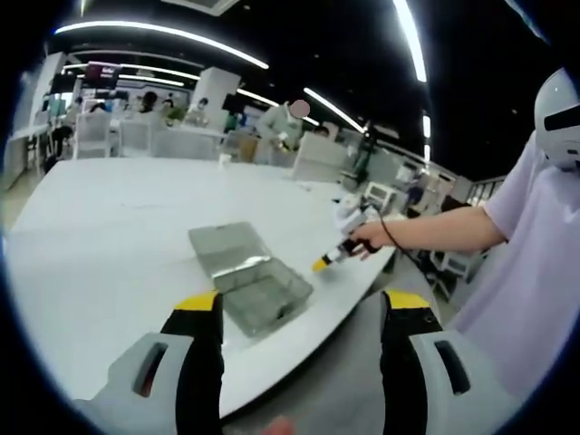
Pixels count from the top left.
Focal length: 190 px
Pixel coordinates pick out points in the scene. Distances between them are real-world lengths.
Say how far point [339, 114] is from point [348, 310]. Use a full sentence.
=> Going straight from point [339, 114] to point [348, 310] covers 569.2 cm.
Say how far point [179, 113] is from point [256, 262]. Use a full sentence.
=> Going straight from point [179, 113] to point [256, 262] covers 337.5 cm.
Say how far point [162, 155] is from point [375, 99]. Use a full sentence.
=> Going straight from point [162, 155] to point [375, 99] covers 453.3 cm.
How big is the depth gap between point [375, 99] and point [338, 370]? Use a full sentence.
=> From the camera, point [375, 99] is more distant than point [338, 370] by 352.6 cm.
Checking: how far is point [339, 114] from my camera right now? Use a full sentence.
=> The picture puts point [339, 114] at a depth of 506.9 cm.
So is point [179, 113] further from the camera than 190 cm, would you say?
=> Yes
